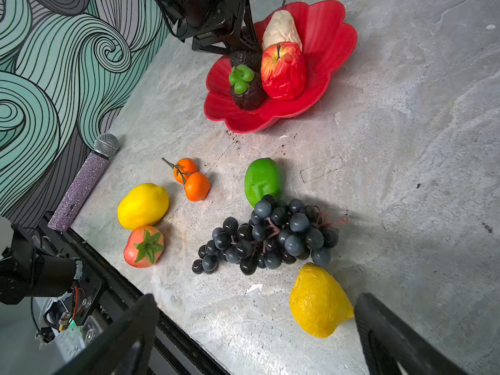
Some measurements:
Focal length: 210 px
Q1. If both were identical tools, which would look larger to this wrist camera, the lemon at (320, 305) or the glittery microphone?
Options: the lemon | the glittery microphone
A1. the lemon

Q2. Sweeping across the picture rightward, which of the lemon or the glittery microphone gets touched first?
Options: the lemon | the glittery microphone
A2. the glittery microphone

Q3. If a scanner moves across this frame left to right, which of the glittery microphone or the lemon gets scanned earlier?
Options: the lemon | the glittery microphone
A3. the glittery microphone

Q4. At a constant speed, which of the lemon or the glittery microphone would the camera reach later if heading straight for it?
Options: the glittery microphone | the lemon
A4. the glittery microphone

